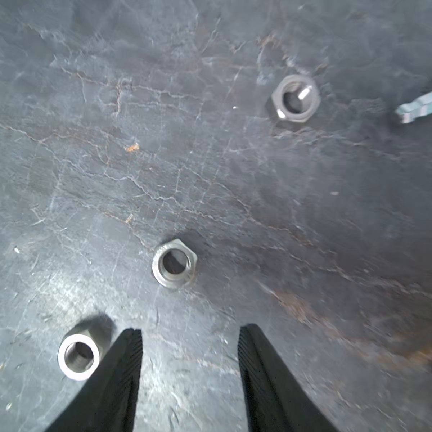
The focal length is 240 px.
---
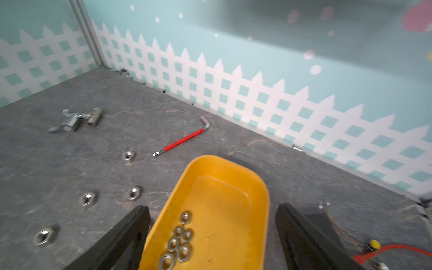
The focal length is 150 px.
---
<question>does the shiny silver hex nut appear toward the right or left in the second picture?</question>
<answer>left</answer>
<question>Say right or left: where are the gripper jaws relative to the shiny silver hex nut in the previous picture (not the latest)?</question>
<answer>left</answer>
